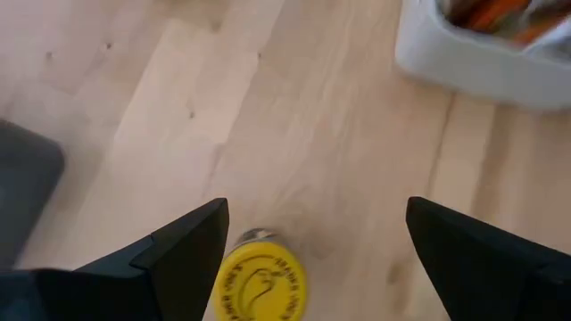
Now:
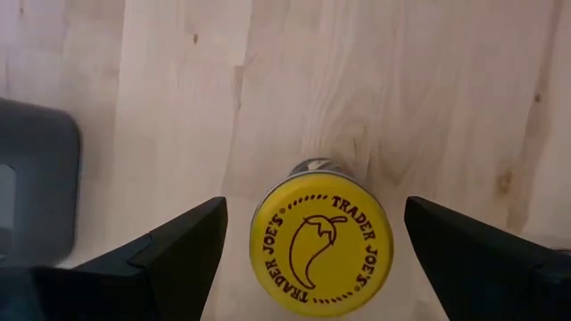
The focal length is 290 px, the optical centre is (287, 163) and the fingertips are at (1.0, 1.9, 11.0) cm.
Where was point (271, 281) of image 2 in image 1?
[224, 310]
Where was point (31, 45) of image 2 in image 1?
[47, 83]
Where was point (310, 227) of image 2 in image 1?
[258, 276]
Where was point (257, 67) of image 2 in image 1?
[233, 149]
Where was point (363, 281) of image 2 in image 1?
[285, 319]
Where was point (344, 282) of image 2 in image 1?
[273, 317]
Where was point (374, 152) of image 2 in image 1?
[308, 233]
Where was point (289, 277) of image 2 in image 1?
[237, 309]
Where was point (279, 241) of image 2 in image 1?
[236, 282]
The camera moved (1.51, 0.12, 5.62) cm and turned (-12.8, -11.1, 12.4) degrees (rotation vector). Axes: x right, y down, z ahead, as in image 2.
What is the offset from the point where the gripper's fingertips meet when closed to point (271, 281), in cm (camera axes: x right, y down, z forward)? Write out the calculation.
Same point in image 1: (224, 310)
Lens distortion: small
With the camera's turn undone = (224, 310) rotated by (12.8, 11.1, -12.4) degrees = (307, 238)
Shift in y = 238 - 281 = -43 px
Pixels from centre = 238 - 163 = 75 px
Depth = (focal length × move down - pixels from centre × move ahead) / shift = (290 × 0.12 - 75 × 5.62) / (-43) = (34.8 - 421.5) / (-43) = -386.7 / (-43) = 9.0 cm
Right of the camera = (x - centre x) × depth / focal length = (271 - 287) × 9.0 / 290 = -0.5 cm
Down from the camera = (y - centre y) × depth / focal length = (281 - 163) × 9.0 / 290 = 3.7 cm
From the fingertips = (right, down, depth) - fingertips = (-0.5, 3.7, 9.0) - (1.0, 1.9, 11.0) = (-1.5, 1.8, -2.0) cm
Between the fingers? yes
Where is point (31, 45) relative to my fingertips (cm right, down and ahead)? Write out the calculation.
Same point in image 1: (47, 83)
Lens distortion: small
With the camera's turn undone = (47, 83) rotated by (12.8, 11.1, -12.4) degrees = (101, 70)
Shift in x = 101 - 31 = 70 px
Pixels from centre = 101 - 287 = -186 px
Depth = (focal length × move right - pixels from centre × move ahead) / shift = (290 × 1.51 - (-186) × 5.62) / 70 = (437.9 - (-1045.32)) / 70 = 1483.22 / 70 = 21.2 cm
Right of the camera ≈ -19.0 cm
Down from the camera ≈ -8.8 cm
From the fingertips = (right, down, depth) - fingertips = (-19.0, -8.8, 21.2) - (1.0, 1.9, 11.0) = (-20.0, -10.7, 10.2) cm
Between the fingers? no
